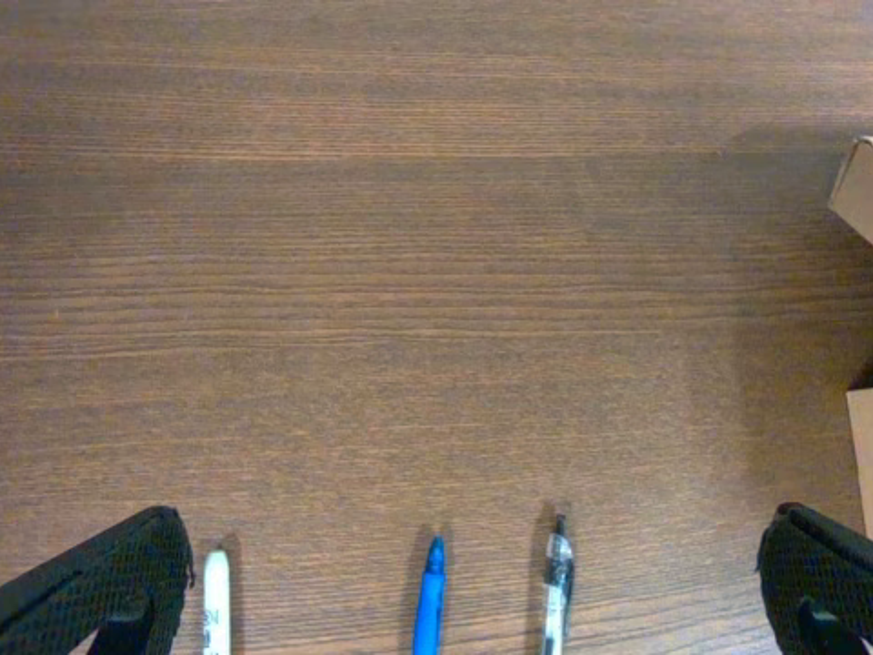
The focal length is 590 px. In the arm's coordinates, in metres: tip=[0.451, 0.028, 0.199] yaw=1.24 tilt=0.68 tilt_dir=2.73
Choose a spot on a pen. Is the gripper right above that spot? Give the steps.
Pen: at (424, 621)
Going straight down, the gripper lands at: (456, 486)
Gap right in the picture ≈ -0.014 m
Gap up in the picture ≈ -0.062 m
Picture right, in the arm's axes = (cos(yaw), sin(yaw)) = (cos(1.24), sin(1.24)) = (0.325, 0.946)
Picture up, in the arm's axes = (-sin(yaw), cos(yaw)) = (-0.946, 0.325)
Move = gap right × picture right + gap up × picture up = -0.014 × (0.325, 0.946) + (-0.062) × (-0.946, 0.325) = (0.054, -0.033) m
Target = tip + move = (0.451, 0.028) + (0.054, -0.033) = (0.505, -0.005) m
Distance to move = √(0.054² + (-0.033)²) = 0.063 m
Lined up (within 0.02 m)? 0.063 ≥ 0.02, so no
